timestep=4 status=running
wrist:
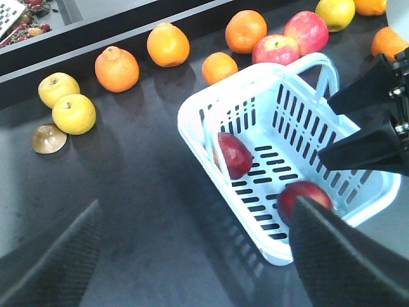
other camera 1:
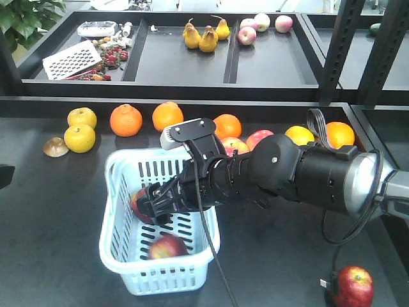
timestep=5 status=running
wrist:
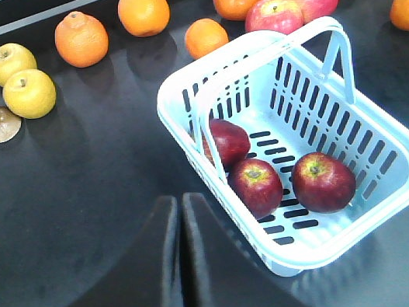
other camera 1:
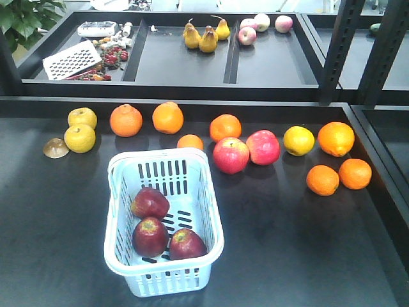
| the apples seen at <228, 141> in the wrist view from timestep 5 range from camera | 0.513 meters |
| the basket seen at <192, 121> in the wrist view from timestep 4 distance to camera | 0.485 meters |
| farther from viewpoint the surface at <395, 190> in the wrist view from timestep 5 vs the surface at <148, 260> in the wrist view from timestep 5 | the surface at <395, 190> in the wrist view from timestep 5 |
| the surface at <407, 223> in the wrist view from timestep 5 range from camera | 0.513 meters |
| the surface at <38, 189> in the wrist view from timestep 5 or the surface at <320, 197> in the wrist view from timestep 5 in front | the surface at <320, 197> in the wrist view from timestep 5 |
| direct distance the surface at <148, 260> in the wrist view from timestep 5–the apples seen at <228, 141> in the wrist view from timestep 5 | 0.435 meters |
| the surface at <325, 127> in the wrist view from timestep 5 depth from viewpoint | 0.504 meters |
